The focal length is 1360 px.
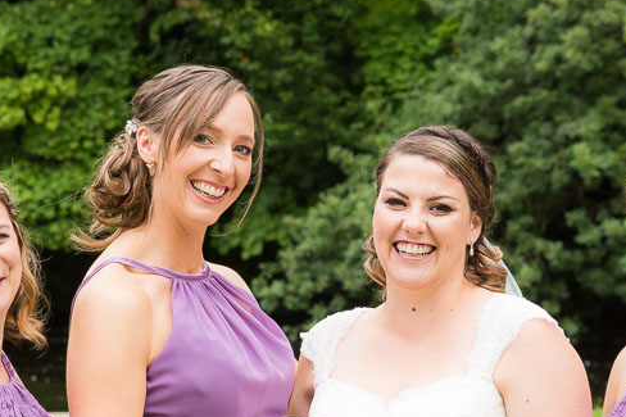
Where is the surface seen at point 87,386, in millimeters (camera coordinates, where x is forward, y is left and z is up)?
(3667, 607, -481)

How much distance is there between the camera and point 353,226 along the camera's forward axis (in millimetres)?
18967

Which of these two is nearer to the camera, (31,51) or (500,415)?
(500,415)

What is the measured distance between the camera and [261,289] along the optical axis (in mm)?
20021

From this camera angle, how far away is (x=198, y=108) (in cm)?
400

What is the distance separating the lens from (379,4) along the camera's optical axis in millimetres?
22387

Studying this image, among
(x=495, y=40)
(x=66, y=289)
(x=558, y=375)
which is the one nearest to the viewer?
(x=558, y=375)

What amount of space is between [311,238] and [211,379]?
15.5 meters

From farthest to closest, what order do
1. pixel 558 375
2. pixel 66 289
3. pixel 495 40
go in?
pixel 66 289 → pixel 495 40 → pixel 558 375

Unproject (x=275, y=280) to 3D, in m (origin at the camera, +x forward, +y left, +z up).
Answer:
(20.54, 0.57, -1.09)

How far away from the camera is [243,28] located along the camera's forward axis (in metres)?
21.3

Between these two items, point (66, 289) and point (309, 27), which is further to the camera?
point (66, 289)

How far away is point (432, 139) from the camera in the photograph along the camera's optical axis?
4015 mm

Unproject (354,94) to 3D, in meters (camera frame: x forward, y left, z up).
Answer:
(23.06, -0.71, 1.90)

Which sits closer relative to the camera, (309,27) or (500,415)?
(500,415)

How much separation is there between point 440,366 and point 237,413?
1.97ft

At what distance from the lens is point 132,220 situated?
4.17 metres

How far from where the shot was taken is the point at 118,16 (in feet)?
72.5

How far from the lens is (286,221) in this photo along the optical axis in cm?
2030

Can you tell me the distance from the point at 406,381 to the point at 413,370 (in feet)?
0.14

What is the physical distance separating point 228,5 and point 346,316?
18023 mm

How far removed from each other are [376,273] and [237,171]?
0.59 metres

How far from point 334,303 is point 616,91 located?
5111 mm
